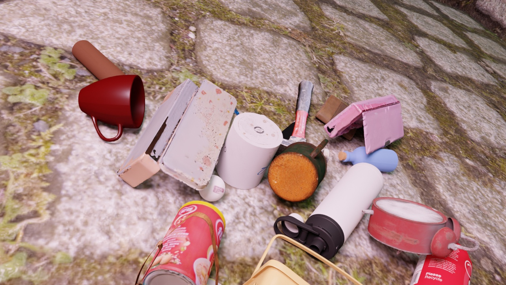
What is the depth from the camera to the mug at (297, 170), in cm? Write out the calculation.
Edges: (297, 142), (297, 201)
Real size across the view ≈ 9.7 cm
Size in pixels = 201 - 142 = 59 px
Focal length ≈ 360 px
Distance from the camera = focal length · real size / size in pixels = 360 · 9.7 / 59 = 59.2 cm
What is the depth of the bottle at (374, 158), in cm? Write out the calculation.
Edges: (338, 154), (398, 162)
Real size across the view ≈ 12.4 cm
Size in pixels = √((398 - 338)² + (162 - 154)²) = 61 px
Distance from the camera = focal length · real size / size in pixels = 360 · 12.4 / 61 = 73.2 cm
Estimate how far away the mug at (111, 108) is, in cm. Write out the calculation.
Edges: (78, 104), (145, 104)
Real size across the view ≈ 10.7 cm
Size in pixels = 145 - 78 = 67 px
Distance from the camera = focal length · real size / size in pixels = 360 · 10.7 / 67 = 57.5 cm
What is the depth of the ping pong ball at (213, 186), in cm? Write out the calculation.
Edges: (222, 179), (205, 200)
Real size across the view ≈ 4.1 cm
Size in pixels = √((222 - 205)² + (200 - 179)²) = 27 px
Distance from the camera = focal length · real size / size in pixels = 360 · 4.1 / 27 = 54.7 cm
